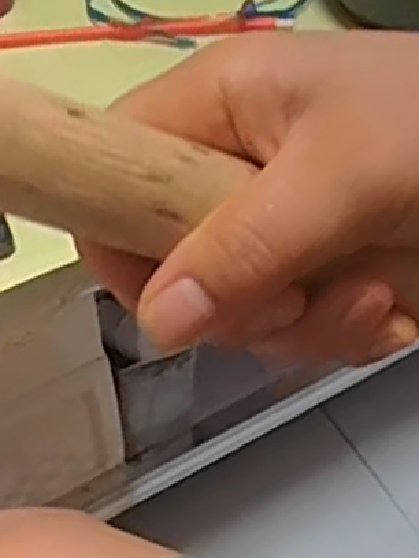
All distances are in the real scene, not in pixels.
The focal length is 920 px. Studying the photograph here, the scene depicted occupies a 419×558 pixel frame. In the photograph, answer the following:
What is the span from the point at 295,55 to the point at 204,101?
0.93 inches

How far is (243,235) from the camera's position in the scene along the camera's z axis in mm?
197

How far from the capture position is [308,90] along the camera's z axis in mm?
208

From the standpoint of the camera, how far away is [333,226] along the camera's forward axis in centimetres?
19.6

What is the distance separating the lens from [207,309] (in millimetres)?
203

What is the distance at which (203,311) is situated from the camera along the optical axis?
0.666ft

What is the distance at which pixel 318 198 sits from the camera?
0.641 ft

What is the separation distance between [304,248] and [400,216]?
25 mm

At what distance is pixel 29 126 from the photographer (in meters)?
0.199

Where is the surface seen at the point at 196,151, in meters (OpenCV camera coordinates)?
(-0.003, -0.029, 0.212)

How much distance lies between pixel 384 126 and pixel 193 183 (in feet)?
0.145

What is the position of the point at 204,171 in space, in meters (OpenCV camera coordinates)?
(-0.001, -0.024, 0.211)

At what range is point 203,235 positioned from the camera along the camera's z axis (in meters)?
0.200

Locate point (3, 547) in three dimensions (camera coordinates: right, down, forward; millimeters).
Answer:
(-109, 143, 501)

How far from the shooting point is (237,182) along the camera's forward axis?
0.214 m
